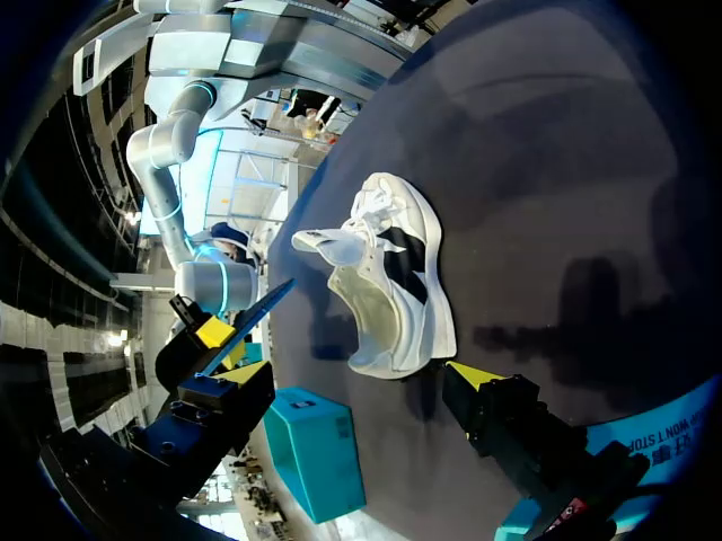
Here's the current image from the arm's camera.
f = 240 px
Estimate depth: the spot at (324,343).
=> 22.2 in
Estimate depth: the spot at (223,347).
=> 6.3 in
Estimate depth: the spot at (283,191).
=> 129.4 in
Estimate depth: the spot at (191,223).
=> 65.2 in
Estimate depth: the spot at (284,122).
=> 99.6 in
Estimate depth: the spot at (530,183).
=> 7.4 in
